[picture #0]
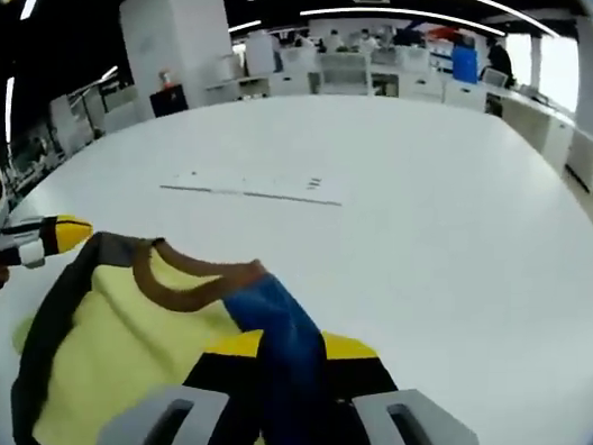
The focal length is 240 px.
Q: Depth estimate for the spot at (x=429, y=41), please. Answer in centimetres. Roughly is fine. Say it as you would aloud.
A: three hundred thirty-four centimetres
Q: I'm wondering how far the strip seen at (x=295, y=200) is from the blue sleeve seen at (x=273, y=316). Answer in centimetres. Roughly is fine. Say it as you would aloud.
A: fifteen centimetres
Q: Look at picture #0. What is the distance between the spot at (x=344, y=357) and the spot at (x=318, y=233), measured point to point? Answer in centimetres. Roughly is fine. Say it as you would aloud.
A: fourteen centimetres
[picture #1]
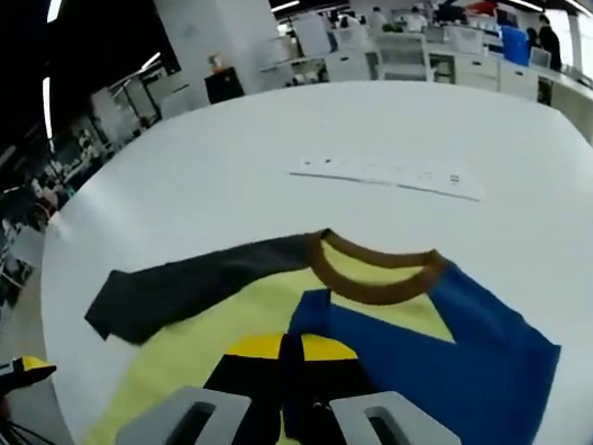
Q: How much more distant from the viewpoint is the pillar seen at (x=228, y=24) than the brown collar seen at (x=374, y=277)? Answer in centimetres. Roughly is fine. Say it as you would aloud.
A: one hundred sixty-six centimetres
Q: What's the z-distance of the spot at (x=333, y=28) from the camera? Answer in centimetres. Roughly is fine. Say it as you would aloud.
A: one hundred seventy-seven centimetres
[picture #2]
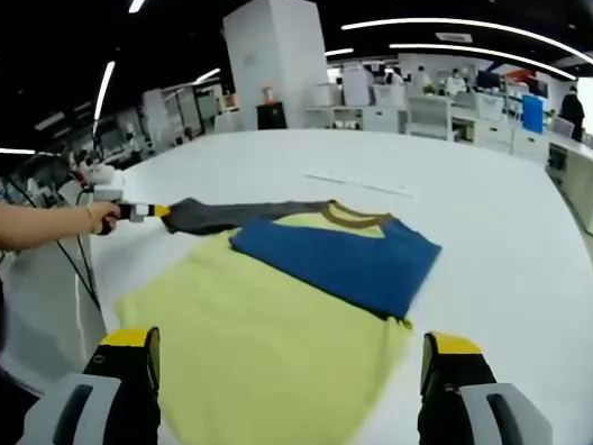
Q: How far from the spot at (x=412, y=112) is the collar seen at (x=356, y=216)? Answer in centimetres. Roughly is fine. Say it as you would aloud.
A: two hundred seven centimetres
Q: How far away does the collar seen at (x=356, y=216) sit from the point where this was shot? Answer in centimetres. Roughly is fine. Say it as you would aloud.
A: forty-two centimetres
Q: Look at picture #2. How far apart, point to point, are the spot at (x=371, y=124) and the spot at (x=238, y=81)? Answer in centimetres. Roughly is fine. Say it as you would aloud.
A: two hundred four centimetres
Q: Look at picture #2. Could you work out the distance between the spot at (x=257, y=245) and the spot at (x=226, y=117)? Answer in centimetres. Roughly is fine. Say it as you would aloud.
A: one hundred ninety-eight centimetres
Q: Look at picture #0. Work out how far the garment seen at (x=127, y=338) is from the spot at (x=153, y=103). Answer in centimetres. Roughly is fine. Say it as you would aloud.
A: two hundred eighty centimetres
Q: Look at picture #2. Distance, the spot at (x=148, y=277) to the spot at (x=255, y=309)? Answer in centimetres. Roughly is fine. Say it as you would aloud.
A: twenty-two centimetres
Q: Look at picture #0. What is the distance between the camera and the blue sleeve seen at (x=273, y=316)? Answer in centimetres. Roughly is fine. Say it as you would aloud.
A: thirteen centimetres
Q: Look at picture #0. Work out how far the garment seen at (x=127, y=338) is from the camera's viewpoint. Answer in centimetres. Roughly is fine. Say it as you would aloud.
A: fourteen centimetres
